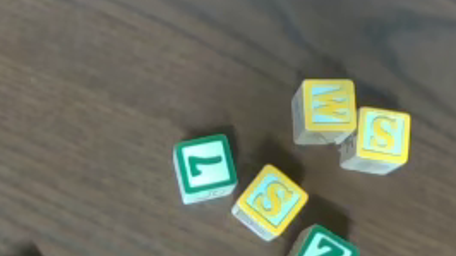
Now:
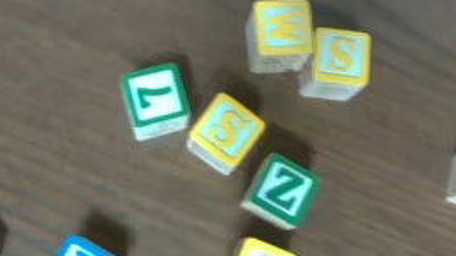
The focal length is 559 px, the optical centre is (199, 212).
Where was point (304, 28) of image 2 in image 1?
[348, 106]
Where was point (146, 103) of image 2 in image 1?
[197, 172]
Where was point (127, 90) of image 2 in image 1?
[179, 157]
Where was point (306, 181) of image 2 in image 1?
[345, 252]
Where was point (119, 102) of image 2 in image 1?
[169, 166]
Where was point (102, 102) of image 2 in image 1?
[152, 165]
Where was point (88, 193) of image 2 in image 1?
[135, 251]
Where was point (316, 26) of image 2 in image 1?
[359, 105]
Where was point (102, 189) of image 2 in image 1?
[148, 249]
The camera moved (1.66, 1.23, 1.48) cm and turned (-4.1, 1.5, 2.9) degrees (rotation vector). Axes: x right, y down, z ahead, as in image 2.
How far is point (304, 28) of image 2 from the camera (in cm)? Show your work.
In image 1: (348, 106)
Lens distortion: small
Corrected for the turn = (348, 106) rotated by (4.1, -1.5, -2.9) degrees = (328, 58)
Parallax in y = 58 − 28 = 30 px
Pixels from centre = 58 − 212 = -154 px
Depth = (focal length × move down − pixels from centre × move ahead) ÷ parallax = (559 × 1.23 − (-154) × 1.48) ÷ 30 = (687.57 − (-227.92)) ÷ 30 = 915.49 ÷ 30 = 30.5 cm
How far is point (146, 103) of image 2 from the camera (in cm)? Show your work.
In image 1: (197, 172)
Lens distortion: small
Corrected for the turn = (197, 172) rotated by (4.1, -1.5, -2.9) degrees = (179, 132)
Parallax in x = 179 − 146 = 33 px
Pixels from centre = 179 − 199 = -20 px
Depth = (focal length × move right − pixels from centre × move ahead) ÷ parallax = (559 × 1.66 − (-20) × 1.48) ÷ 33 = (927.94 − (-29.6)) ÷ 33 = 957.54 ÷ 33 = 29.0 cm
